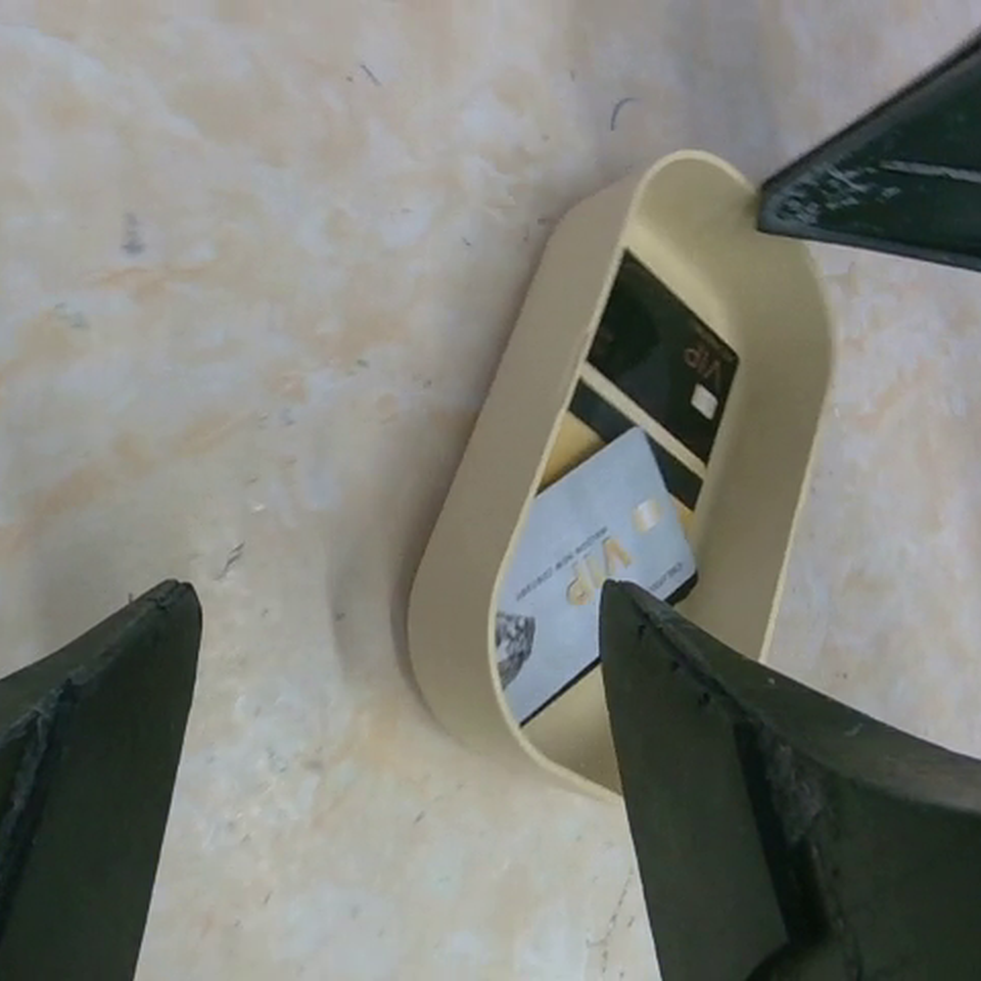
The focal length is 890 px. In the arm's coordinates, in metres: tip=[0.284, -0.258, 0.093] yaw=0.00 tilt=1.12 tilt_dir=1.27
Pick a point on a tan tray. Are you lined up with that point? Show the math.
Tan tray: pixel (673, 213)
Spot straight below the gripper: (226, 615)
Offset right in the picture ~ 0.135 m
Offset up in the picture ~ 0.130 m
Picture right, in the arm's axes = (cos(yaw), sin(yaw)) = (cos(0.00), sin(0.00)) = (1.000, 0.000)
Picture up, in the arm's axes = (-sin(yaw), cos(yaw)) = (0.000, 1.000)
Move = offset right * picture right + offset up * picture up = 0.135 * (1.000, 0.000) + 0.130 * (0.000, 1.000) = (0.135, 0.130) m
New position = tip + move = (0.284, -0.258) + (0.135, 0.130) = (0.419, -0.128) m
Distance to move = sqrt(0.135**2 + 0.130**2) = 0.187 m
Lined up (within 0.02 m)? 0.187 >= 0.02, so no
